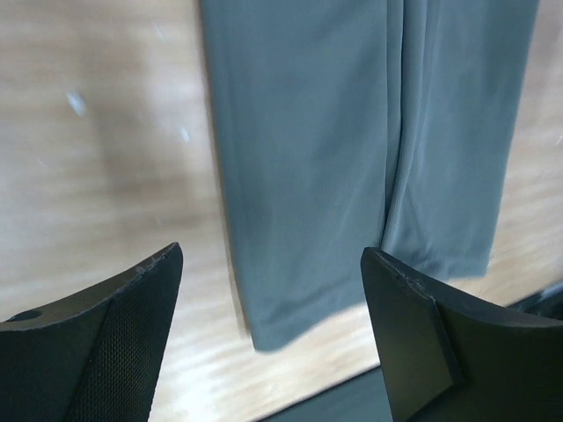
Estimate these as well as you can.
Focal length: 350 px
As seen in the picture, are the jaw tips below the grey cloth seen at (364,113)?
Yes
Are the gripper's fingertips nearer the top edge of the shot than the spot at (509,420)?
Yes
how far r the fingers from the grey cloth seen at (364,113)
Approximately 4.2 inches
